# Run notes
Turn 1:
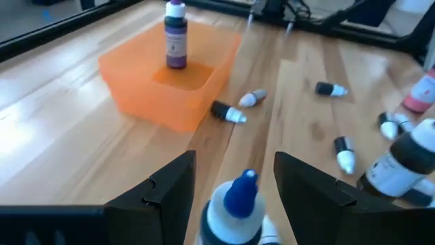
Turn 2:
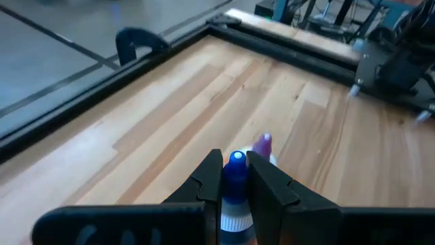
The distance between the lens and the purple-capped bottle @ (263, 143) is 127 mm.
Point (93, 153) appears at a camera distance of 253 mm.
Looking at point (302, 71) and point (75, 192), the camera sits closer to point (75, 192).
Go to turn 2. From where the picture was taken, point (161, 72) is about 379 mm away.
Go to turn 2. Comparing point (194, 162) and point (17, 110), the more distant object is point (17, 110).
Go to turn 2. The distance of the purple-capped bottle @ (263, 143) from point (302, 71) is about 353 mm.
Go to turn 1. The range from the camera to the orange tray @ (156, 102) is 244 mm.
